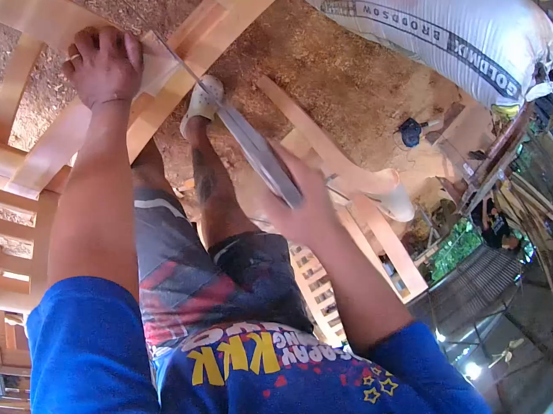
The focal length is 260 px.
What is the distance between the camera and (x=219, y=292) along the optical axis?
44.8 centimetres

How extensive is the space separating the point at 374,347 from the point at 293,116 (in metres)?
0.677

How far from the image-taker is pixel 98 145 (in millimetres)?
231

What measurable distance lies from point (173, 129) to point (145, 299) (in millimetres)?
717

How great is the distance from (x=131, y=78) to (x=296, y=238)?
0.317 meters

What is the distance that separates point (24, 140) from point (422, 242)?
6375 mm

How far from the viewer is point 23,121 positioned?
0.508m

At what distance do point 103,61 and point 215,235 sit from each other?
18.69 inches

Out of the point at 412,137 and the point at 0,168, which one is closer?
the point at 0,168

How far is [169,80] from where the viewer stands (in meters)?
0.375

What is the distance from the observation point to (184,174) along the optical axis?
1.111 m

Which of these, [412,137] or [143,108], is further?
[412,137]

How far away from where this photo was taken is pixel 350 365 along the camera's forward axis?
0.226 meters

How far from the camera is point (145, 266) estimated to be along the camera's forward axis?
1.298 feet

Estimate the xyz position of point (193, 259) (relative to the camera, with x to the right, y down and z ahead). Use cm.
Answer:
(-14.2, 9.5, 43.6)

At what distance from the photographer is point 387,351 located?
34.1 cm

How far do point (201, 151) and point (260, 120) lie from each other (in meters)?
0.409

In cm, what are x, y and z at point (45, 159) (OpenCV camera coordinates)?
(-42.1, -8.2, 33.2)

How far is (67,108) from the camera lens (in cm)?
30.8

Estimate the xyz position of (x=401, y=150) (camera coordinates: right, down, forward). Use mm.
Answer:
(1100, -454, 2029)
